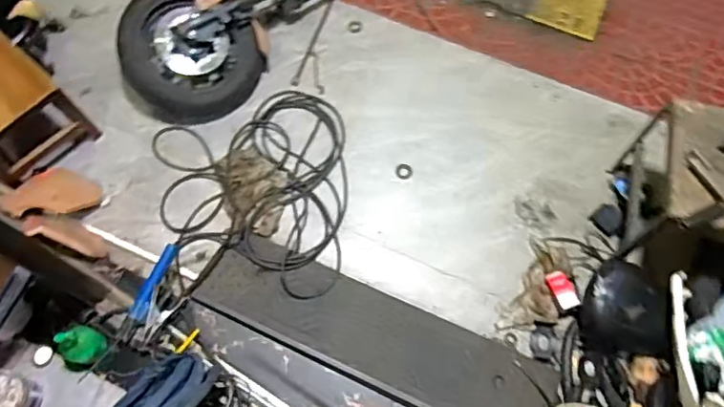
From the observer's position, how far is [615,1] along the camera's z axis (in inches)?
80.61

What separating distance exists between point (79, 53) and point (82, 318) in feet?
3.29

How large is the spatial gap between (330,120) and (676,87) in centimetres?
118.1

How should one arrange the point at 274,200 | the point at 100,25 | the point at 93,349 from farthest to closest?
the point at 100,25 → the point at 274,200 → the point at 93,349

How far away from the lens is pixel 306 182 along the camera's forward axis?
1.66 m

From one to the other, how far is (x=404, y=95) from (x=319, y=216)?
0.52 meters

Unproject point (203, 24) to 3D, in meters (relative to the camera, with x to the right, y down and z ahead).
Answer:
(-0.479, -0.542, 1.651)

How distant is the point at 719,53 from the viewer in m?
1.91

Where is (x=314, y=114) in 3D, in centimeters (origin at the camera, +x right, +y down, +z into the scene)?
(-15.1, -28.5, 173.9)

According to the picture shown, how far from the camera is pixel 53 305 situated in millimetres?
1444

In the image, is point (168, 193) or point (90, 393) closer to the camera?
point (90, 393)

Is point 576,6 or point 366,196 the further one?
point 576,6

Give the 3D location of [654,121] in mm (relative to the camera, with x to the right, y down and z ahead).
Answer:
(820, -229, 1526)

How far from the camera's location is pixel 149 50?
169.2cm

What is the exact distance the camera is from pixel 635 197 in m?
1.50

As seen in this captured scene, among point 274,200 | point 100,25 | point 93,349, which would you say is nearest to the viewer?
point 93,349

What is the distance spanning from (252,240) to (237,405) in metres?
0.45

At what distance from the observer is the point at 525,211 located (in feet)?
5.46

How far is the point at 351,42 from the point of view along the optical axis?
1.90m

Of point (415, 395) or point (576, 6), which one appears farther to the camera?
point (576, 6)

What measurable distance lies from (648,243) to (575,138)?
0.42 meters

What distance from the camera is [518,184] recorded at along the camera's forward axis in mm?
1762

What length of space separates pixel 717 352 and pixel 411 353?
727 millimetres
